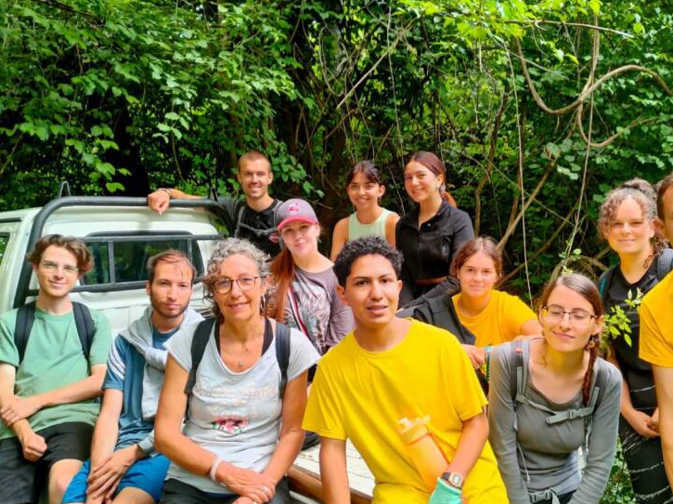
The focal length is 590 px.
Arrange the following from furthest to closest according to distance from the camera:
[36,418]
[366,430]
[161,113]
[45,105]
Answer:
[161,113]
[45,105]
[36,418]
[366,430]

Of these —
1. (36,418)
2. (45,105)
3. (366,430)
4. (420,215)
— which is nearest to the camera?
(366,430)

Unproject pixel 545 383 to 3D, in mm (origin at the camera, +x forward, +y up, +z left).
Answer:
(2360, -546, -865)

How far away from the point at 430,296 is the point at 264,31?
341 cm

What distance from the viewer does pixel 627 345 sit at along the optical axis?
9.17 ft

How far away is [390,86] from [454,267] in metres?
4.04

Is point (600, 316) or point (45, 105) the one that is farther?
point (45, 105)

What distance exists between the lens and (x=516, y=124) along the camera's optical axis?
626 cm

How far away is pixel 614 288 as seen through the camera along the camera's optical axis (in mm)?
2924

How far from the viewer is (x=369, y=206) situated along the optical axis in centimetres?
394

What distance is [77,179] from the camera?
21.7 feet

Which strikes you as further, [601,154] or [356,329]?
[601,154]

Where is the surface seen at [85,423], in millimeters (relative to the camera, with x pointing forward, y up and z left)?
(3114, -897, 1300)

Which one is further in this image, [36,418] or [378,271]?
[36,418]

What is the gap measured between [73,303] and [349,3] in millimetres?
4316

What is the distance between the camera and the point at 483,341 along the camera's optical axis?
3087 mm

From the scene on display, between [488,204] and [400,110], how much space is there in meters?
1.46

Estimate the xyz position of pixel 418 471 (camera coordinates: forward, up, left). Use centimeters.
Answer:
(225, -86, -32)

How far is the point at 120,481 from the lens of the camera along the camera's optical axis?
272 centimetres

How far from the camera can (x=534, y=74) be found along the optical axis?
19.1ft

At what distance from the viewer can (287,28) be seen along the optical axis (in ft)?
20.0

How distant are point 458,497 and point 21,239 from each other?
270cm

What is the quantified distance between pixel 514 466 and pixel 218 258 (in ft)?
5.11
